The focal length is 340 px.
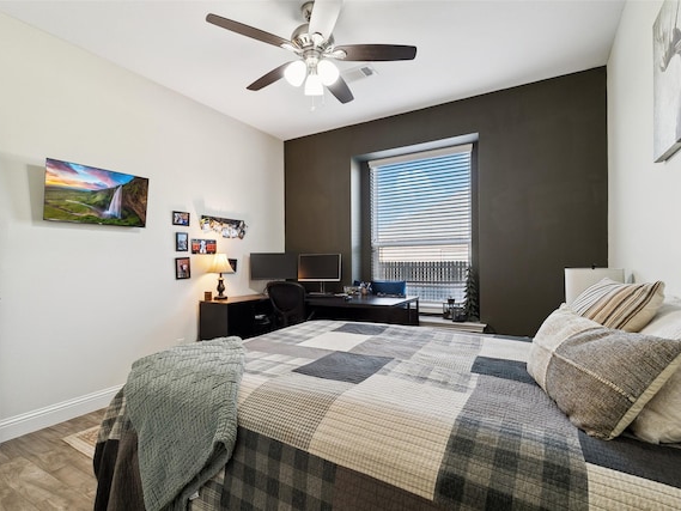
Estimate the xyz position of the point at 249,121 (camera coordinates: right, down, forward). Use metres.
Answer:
(-1.09, -1.61, 4.06)

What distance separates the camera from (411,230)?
4175mm

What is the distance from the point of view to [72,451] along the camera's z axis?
208 cm

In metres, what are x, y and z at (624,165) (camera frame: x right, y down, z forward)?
(2.01, -0.64, 2.43)

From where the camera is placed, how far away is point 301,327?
2.21m

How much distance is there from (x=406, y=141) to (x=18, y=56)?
11.1ft

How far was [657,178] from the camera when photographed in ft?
5.70

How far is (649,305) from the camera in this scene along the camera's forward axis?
1228 mm

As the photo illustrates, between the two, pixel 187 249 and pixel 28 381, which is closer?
pixel 28 381

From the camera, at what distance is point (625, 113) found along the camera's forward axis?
7.74 ft

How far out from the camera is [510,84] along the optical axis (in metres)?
3.28

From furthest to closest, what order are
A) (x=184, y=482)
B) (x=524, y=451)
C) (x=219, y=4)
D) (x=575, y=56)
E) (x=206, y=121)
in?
(x=206, y=121)
(x=575, y=56)
(x=219, y=4)
(x=184, y=482)
(x=524, y=451)

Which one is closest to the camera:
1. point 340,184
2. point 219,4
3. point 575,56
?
point 219,4

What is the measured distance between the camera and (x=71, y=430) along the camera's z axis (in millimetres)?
2348

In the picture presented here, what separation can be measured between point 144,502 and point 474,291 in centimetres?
335

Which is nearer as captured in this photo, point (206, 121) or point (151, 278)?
point (151, 278)

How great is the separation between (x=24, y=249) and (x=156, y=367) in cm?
182

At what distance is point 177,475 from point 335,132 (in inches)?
159

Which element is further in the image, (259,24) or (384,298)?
(384,298)

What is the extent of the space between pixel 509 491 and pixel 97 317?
9.92ft

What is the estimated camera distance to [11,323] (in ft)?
7.34

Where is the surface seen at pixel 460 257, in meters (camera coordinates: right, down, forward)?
(1.37, 0.03, 3.89)

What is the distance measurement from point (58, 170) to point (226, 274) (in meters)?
1.83
